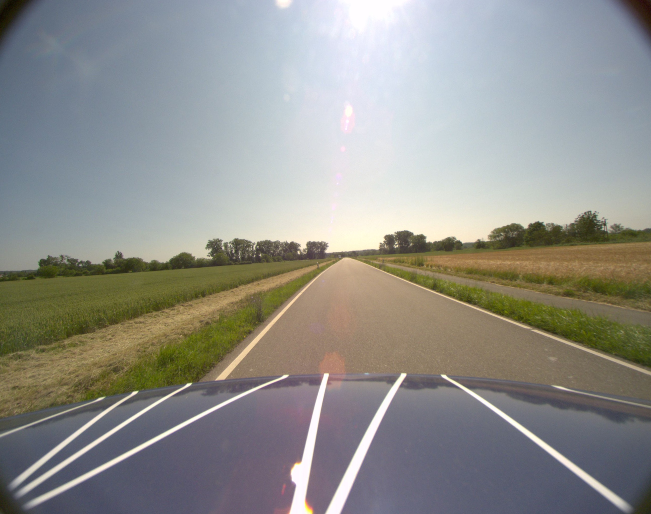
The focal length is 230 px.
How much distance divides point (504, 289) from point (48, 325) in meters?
18.0

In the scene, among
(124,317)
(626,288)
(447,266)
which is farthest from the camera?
(447,266)

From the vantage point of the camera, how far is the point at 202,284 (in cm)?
1870

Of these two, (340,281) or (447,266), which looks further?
(447,266)

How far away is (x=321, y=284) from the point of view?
13.6 meters

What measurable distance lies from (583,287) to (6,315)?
25.8m

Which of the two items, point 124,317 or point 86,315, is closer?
point 86,315

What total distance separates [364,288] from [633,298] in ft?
28.6

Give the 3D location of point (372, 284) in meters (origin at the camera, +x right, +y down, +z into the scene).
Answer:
(2.58, 1.39, 12.79)

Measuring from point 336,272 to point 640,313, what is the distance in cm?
1773

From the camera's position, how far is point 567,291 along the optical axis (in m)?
8.79

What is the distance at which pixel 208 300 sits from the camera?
45.1 ft

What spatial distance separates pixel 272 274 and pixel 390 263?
1975 centimetres

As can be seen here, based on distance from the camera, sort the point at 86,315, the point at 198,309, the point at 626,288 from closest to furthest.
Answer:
the point at 626,288 < the point at 86,315 < the point at 198,309

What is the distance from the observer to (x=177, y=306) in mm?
12901

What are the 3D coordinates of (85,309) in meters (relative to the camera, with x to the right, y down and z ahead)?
(-11.30, 2.33, 10.69)

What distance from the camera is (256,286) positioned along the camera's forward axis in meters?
19.6

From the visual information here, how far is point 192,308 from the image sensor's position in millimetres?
11955

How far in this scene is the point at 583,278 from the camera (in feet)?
28.8

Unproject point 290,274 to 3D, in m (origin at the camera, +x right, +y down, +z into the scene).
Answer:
(-5.13, 2.06, 32.39)

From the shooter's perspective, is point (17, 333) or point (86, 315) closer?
point (17, 333)

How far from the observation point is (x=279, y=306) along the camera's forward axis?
7466 mm

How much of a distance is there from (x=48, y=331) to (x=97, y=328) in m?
1.29
